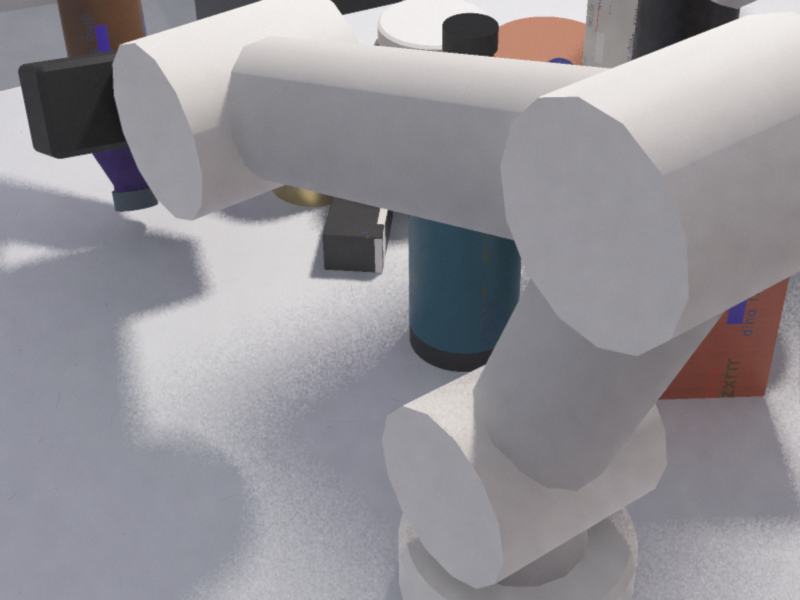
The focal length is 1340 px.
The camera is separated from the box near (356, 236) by thirty-four inches.
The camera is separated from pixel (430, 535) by twenty-five inches.
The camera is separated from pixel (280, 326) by thirty-three inches.
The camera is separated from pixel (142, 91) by twenty-five inches.
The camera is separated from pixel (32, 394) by thirty-two inches.
